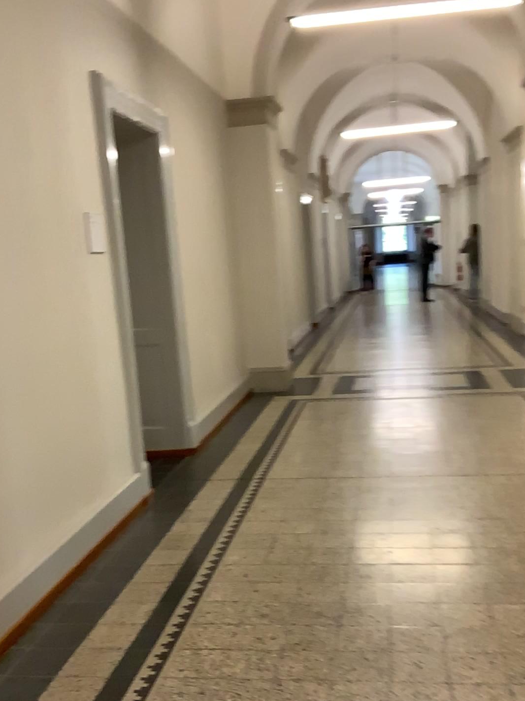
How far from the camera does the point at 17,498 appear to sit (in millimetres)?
3332

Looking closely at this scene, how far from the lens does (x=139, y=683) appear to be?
108 inches

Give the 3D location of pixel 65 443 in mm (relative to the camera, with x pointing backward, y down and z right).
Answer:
(-3847, 451, -953)

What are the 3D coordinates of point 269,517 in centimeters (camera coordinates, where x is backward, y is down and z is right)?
(-437, 93, 4)

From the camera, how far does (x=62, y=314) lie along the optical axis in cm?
390

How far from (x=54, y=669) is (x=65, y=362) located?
4.99 ft

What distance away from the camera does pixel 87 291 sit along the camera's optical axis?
4.25m

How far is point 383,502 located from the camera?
4485 millimetres

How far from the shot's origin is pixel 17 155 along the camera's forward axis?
3.53 meters

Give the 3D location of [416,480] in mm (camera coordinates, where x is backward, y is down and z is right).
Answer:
(-4849, 803, 954)

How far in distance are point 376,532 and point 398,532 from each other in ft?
0.37

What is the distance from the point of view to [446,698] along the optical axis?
2.51 meters

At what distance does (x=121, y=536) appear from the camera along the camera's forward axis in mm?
4292

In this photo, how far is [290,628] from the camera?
3067mm

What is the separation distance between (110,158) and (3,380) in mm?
1902
